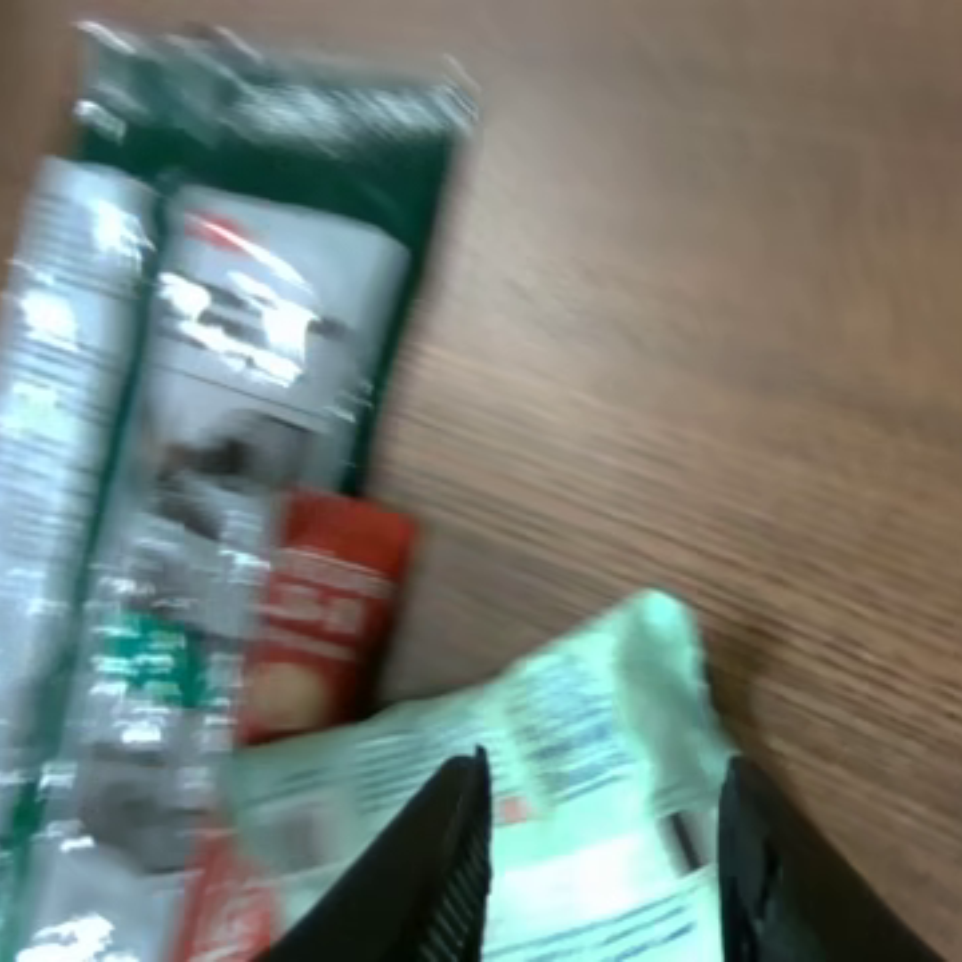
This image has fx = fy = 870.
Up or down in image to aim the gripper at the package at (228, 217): up
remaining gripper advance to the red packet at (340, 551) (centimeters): 11.1
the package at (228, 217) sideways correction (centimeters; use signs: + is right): -10.0
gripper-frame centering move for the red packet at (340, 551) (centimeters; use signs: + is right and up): (-6.4, -3.2)
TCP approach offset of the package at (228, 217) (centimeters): 16.3
